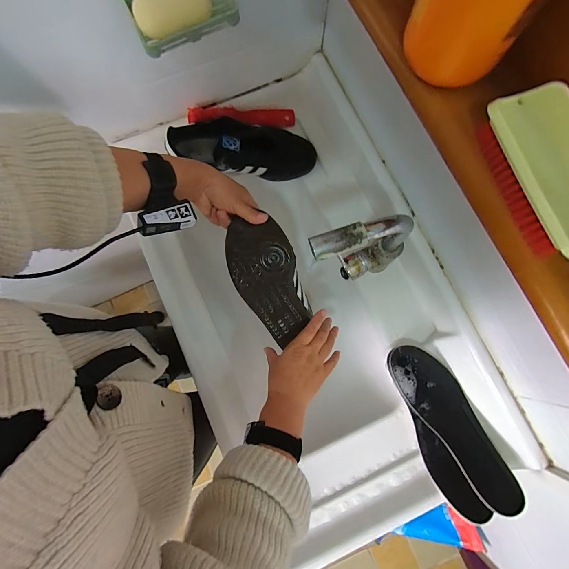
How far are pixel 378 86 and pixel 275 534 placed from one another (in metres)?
0.77

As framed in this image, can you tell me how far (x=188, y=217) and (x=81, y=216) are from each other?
5.03 inches

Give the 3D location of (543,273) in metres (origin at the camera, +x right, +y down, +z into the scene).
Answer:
(0.214, -0.009, 0.253)

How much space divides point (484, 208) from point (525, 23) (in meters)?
0.13

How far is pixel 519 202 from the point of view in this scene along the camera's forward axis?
0.25m

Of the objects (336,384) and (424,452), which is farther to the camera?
(336,384)

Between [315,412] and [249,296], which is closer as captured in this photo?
[249,296]

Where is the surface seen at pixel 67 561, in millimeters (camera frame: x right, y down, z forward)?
(-129, 164, 182)

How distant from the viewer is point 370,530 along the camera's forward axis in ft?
1.62

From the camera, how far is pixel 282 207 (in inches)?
27.22

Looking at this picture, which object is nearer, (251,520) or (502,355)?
(251,520)

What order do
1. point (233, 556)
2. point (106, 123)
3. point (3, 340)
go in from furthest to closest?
1. point (106, 123)
2. point (233, 556)
3. point (3, 340)

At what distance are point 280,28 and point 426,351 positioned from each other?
0.62 metres

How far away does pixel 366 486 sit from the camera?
0.53 metres

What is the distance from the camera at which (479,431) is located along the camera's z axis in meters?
0.53

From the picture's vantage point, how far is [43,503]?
0.19 metres

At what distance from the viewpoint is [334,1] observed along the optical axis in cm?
52.0

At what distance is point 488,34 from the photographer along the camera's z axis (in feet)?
0.75

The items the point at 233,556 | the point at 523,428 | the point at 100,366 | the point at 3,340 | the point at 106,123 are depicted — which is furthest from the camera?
the point at 106,123

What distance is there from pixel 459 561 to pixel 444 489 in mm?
1293

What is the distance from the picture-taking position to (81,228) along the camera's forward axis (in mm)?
333

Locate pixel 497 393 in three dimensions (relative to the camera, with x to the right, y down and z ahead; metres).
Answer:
(0.356, 0.182, 0.514)

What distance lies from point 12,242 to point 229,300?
1.787ft
